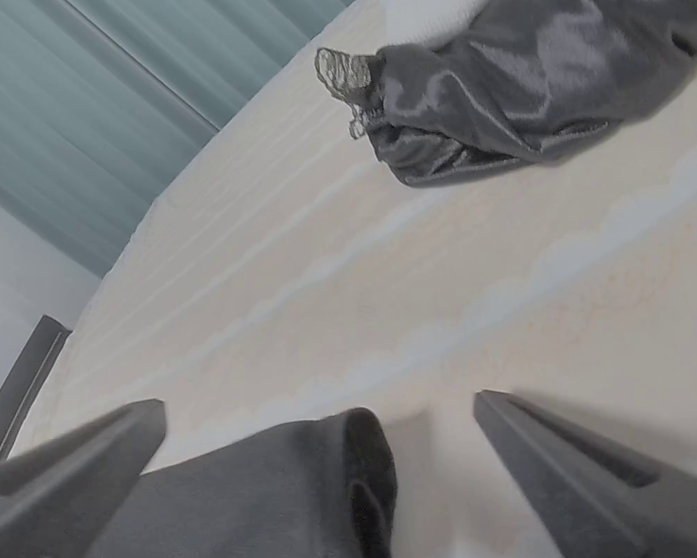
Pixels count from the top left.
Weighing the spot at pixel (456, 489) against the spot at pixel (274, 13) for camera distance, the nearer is the spot at pixel (456, 489).
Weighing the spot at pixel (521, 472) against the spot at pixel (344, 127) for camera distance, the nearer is the spot at pixel (521, 472).
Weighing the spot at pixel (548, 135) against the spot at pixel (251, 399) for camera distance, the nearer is the spot at pixel (548, 135).
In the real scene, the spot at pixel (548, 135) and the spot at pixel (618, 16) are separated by 5.3 centimetres, point to point.
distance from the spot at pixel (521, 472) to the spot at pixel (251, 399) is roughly 14.6 centimetres
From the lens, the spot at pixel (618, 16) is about 9.2 centimetres away.
